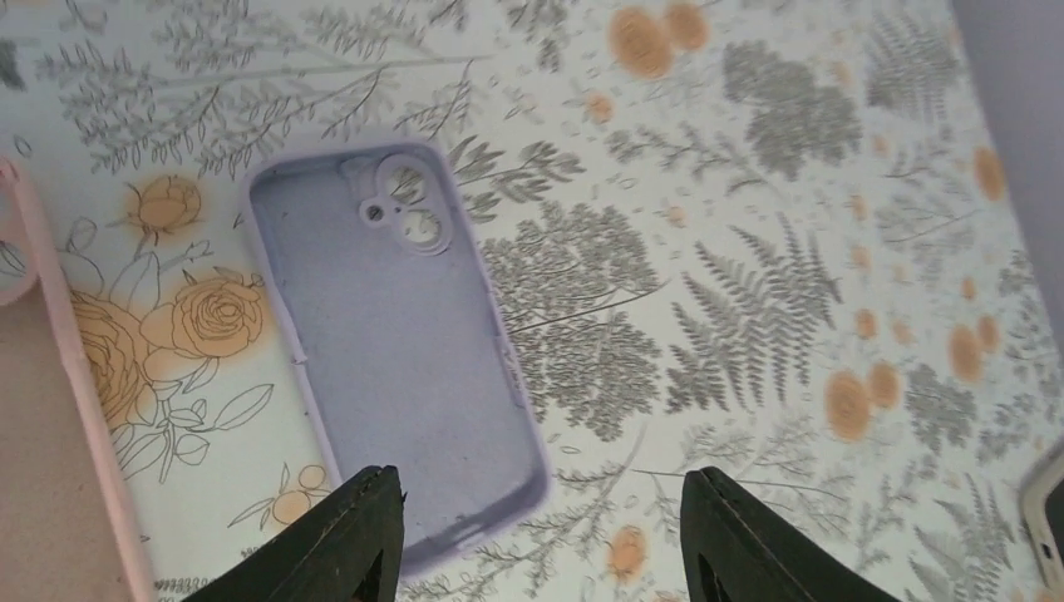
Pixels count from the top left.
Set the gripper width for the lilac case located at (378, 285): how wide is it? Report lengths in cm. 7.8 cm.
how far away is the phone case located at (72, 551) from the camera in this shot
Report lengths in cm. 14.8 cm.
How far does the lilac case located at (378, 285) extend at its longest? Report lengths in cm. 15.6 cm.
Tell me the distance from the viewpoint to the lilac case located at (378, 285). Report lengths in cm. 20.3 cm.
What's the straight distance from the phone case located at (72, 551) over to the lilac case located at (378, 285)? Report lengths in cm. 11.5 cm.
